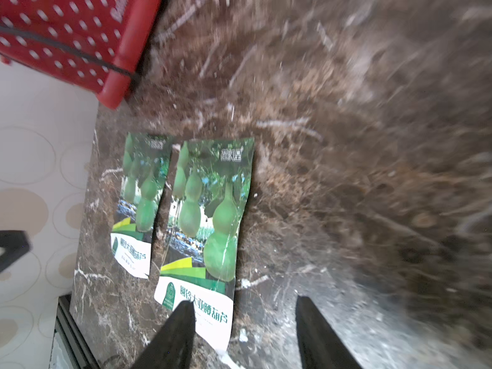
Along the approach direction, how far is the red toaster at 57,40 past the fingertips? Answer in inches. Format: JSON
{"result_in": 9.6}
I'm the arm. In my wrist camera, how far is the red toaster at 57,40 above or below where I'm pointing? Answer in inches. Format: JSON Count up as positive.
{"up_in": 4.9}
